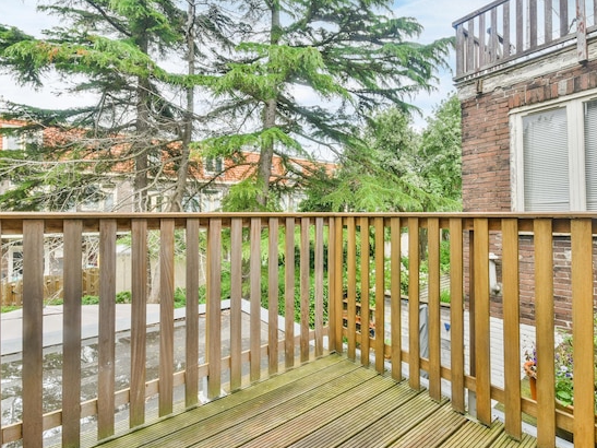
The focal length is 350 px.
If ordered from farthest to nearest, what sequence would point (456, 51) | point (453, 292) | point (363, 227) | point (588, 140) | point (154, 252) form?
point (154, 252) > point (456, 51) > point (588, 140) > point (363, 227) > point (453, 292)

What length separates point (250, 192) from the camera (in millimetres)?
6724

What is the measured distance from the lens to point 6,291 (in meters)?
9.92

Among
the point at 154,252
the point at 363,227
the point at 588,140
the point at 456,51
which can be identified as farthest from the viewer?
the point at 154,252

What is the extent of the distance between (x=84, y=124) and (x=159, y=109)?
182cm

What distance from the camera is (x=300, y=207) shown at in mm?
8625

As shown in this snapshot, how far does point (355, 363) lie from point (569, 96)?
3.66 meters

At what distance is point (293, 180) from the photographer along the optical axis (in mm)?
8190

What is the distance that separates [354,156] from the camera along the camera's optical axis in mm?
7901

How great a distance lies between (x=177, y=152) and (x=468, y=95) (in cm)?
630

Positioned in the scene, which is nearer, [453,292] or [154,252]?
[453,292]

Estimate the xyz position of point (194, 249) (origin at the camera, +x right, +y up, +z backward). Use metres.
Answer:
(-0.56, -0.14, -1.93)

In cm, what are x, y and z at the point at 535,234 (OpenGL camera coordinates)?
(105, -5, -151)

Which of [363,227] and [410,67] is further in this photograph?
[410,67]

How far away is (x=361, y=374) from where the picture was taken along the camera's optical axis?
232 centimetres

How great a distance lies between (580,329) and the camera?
4.56ft

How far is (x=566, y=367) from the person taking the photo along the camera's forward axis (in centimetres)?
195

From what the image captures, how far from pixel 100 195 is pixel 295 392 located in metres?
6.98

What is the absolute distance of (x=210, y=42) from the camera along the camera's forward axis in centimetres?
860

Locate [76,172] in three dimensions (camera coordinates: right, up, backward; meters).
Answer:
(-4.29, 1.01, -7.00)

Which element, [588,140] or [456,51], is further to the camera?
[456,51]

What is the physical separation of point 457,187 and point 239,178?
7.63m

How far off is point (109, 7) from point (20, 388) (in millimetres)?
7873
